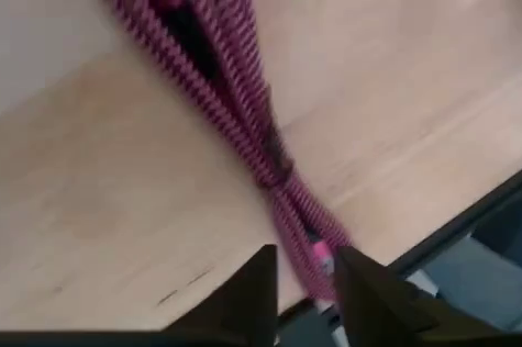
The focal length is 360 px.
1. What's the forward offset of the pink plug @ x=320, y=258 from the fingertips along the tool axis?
0.039m
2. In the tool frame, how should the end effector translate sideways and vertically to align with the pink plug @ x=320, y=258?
right 0.009m, then down 0.020m
